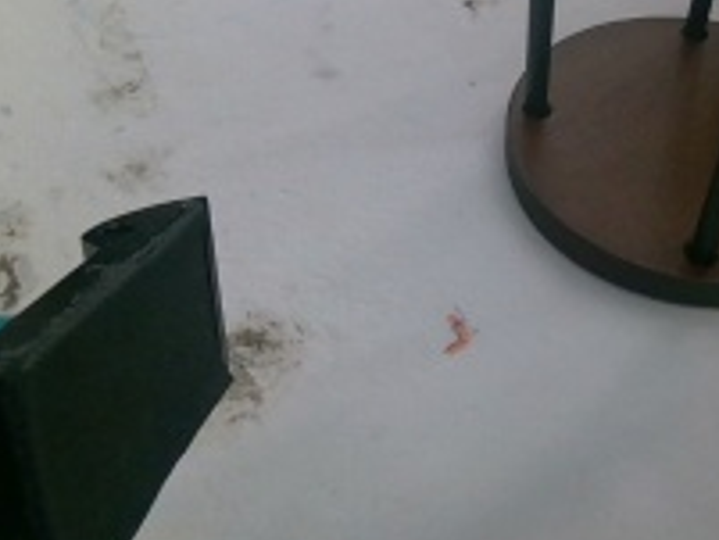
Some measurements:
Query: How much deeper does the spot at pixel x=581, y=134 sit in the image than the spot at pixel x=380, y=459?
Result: 1.5 inches
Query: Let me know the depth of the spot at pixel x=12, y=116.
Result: 9.9 inches
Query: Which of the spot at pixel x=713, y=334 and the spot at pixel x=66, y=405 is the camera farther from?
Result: the spot at pixel x=713, y=334
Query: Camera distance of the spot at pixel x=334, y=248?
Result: 8.1 inches
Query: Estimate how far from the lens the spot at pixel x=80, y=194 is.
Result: 9.0 inches
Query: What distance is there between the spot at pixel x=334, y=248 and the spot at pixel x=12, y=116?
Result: 4.5 inches
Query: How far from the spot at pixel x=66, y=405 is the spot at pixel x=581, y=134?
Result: 6.6 inches
